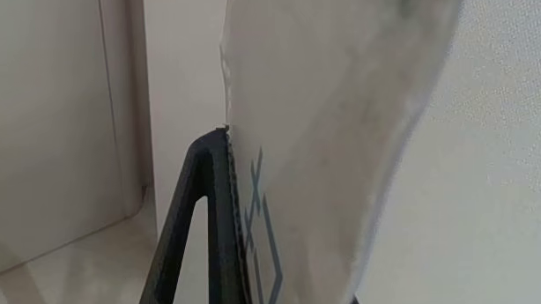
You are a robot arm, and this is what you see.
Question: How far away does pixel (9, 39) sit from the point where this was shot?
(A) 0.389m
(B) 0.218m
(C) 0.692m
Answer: (C)

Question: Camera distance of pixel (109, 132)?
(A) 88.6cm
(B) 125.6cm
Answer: (A)

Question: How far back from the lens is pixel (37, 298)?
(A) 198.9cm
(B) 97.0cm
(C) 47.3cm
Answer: (B)

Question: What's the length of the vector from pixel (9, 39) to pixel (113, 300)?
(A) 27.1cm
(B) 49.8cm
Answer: (B)

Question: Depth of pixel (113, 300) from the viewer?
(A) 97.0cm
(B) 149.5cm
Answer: (A)

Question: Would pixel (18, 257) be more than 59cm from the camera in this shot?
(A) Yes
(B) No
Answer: (A)

